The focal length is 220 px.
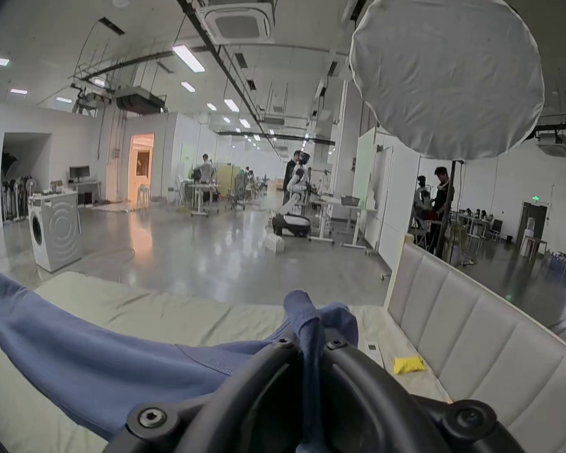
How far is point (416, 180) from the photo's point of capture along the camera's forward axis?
2.108 meters

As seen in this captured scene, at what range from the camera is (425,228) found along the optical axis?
3.240 meters

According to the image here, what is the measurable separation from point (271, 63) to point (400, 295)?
7.182m

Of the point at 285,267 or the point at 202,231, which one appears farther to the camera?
the point at 202,231

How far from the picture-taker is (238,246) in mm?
3330

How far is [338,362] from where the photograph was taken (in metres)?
0.071

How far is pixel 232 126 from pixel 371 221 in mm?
5860

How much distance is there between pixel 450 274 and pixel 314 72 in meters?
7.057

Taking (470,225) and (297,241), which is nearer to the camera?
(297,241)

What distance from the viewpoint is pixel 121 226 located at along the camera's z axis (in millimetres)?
3847

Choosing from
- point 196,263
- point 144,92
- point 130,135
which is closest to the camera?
point 196,263

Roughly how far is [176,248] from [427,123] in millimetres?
3244

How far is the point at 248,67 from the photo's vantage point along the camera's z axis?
19.065 ft

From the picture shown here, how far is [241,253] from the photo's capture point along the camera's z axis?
3.041 meters

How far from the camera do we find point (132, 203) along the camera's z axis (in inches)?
230.87

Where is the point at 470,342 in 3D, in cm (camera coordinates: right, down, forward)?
(51.8, 32.7, 39.9)

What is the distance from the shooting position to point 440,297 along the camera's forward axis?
0.582m

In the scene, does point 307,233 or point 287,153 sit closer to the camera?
point 307,233

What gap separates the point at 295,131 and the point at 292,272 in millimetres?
6003

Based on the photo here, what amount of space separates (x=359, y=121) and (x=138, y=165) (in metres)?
6.933

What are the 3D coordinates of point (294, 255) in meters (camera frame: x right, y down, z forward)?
(0.153, 0.417, 3.101)

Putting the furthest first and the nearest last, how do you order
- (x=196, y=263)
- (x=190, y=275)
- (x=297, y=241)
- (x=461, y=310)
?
(x=297, y=241) > (x=196, y=263) > (x=190, y=275) > (x=461, y=310)

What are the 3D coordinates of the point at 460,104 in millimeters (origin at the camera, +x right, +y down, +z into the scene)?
(675, -503, 582)
